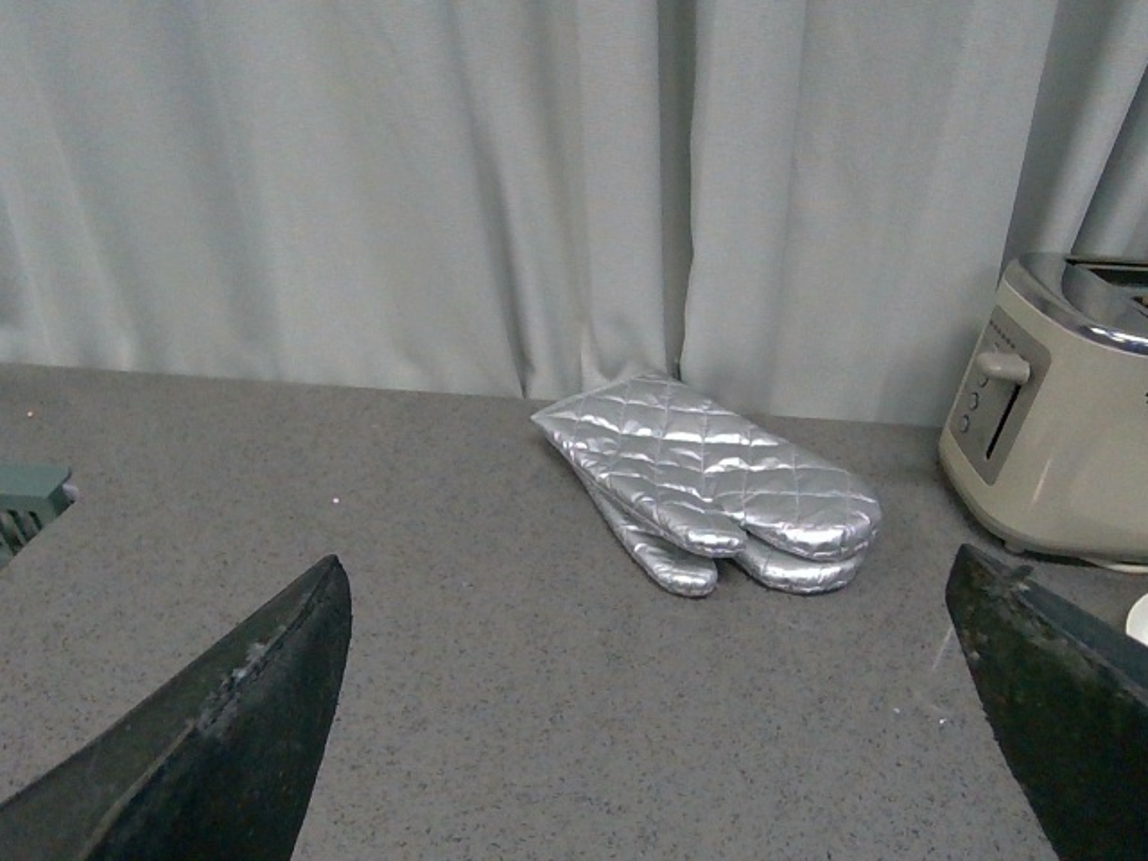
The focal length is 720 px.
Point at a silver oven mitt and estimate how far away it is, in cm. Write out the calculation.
Pixel: (687, 467)
Edges: (559, 401), (851, 557)
Span in pixels = sqrt((851 - 559)^2 + (557 - 401)^2) = 331 px
Real span: about 26.9 cm
Distance = focal length * real span / span in pixels = 720 * 26.9 / 331 = 58.5 cm
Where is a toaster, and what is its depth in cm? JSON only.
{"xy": [1046, 426], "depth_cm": 47.8}
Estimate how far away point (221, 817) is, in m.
0.069
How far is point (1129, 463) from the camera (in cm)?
46.8
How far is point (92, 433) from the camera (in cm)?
63.6
